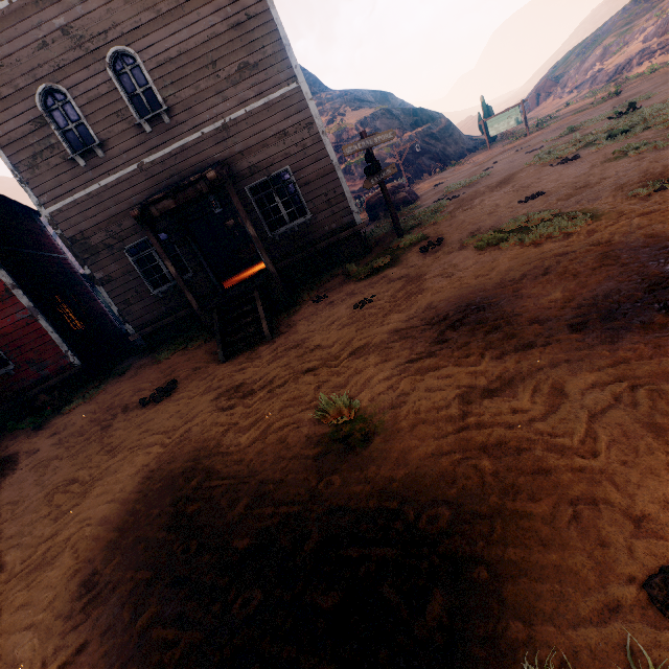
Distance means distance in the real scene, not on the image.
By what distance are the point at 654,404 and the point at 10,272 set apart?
45.7 ft

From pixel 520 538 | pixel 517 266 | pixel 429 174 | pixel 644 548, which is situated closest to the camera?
pixel 644 548

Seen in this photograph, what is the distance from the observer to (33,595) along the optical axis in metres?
3.32

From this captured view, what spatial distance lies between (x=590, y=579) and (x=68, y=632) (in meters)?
3.81

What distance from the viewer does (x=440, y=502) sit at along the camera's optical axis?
2.33 m

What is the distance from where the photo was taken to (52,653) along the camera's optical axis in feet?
8.57

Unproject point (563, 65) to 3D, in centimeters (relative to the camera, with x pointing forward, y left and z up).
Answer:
(4831, -3314, 3888)

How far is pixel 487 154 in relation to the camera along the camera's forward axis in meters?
24.2

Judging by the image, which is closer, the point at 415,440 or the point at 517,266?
the point at 415,440

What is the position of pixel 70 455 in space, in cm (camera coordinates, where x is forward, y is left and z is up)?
(647, 511, -234)

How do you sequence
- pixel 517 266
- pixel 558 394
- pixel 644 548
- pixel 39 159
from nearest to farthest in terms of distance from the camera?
pixel 644 548 < pixel 558 394 < pixel 517 266 < pixel 39 159

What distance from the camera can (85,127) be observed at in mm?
13734

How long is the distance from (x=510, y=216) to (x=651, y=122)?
6576 millimetres

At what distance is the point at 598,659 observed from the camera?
1.41 meters

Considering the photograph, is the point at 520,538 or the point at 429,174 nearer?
the point at 520,538

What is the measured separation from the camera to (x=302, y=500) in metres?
2.89

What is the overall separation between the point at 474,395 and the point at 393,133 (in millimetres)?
9256

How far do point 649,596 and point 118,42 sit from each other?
12702mm

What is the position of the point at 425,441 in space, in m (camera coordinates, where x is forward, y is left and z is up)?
(2.87, -0.78, -0.92)

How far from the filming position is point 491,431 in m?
2.64

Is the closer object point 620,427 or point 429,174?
point 620,427

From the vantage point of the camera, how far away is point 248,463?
3711 mm

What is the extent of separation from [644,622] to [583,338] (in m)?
2.38
